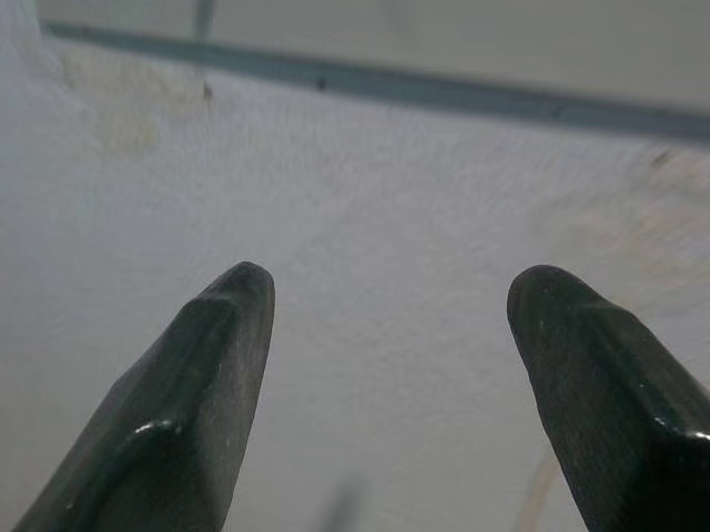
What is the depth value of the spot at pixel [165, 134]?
About 22 cm.
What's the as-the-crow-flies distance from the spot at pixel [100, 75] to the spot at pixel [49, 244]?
About 13 cm.
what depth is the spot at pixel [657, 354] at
About 7 cm.
